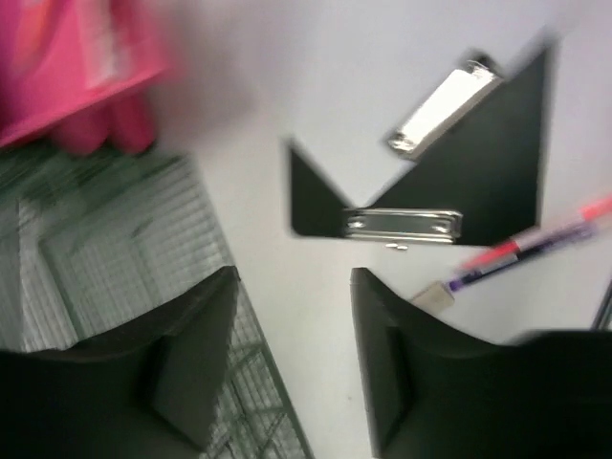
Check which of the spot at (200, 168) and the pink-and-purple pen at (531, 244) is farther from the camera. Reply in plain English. In terms of distance to the camera, between the spot at (200, 168) and the pink-and-purple pen at (531, 244) the larger belongs to the spot at (200, 168).
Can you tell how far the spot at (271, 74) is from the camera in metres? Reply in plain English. The spot at (271, 74) is at a depth of 0.352 meters.
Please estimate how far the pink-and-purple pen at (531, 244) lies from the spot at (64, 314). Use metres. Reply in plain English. The pink-and-purple pen at (531, 244) and the spot at (64, 314) sit about 0.590 meters from each other.
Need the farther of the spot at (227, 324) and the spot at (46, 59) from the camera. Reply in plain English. Ranking the spot at (227, 324) and the spot at (46, 59) by depth, the farther comes out as the spot at (46, 59).
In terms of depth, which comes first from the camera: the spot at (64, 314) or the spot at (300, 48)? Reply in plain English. In the depth comparison of the spot at (64, 314) and the spot at (300, 48), the closer one is the spot at (300, 48).
